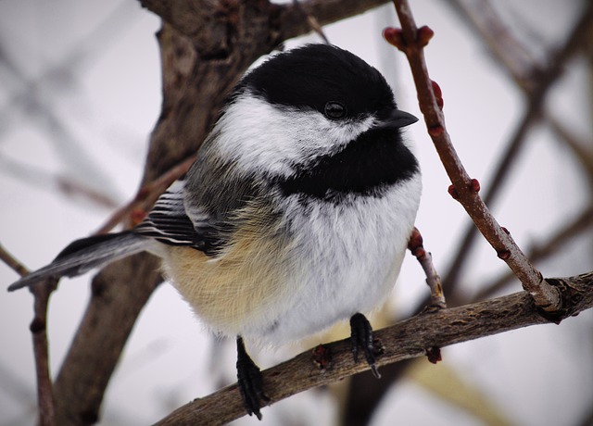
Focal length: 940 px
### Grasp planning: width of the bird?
5.7 cm

